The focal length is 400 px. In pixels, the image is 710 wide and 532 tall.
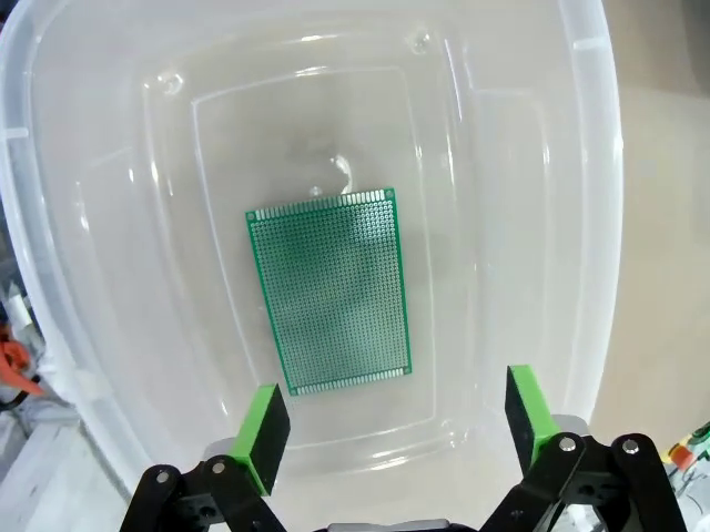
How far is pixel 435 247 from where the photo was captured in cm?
23.1

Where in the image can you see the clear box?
(533, 166)

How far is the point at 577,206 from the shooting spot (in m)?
0.140

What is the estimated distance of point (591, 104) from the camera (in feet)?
0.381

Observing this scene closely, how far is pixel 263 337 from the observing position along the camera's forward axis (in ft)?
0.772

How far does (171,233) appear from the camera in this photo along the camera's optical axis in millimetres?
206

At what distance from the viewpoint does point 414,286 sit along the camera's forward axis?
0.237 m

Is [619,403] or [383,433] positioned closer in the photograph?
[383,433]

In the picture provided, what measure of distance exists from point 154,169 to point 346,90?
0.361 feet

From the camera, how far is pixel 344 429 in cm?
26.8

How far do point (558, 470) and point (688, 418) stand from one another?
49.3cm

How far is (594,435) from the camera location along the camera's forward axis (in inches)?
12.66

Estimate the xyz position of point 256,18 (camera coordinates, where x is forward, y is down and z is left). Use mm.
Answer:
(174, -130, 50)

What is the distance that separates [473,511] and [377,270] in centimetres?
27.3

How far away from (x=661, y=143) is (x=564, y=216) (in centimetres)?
18.0

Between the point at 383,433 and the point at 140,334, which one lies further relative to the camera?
the point at 383,433

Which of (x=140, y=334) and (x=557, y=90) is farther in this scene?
(x=140, y=334)

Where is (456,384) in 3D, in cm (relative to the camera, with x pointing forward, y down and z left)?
(26.7, 7.8, -7.1)

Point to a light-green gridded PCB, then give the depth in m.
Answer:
(330, 292), 0.230 m
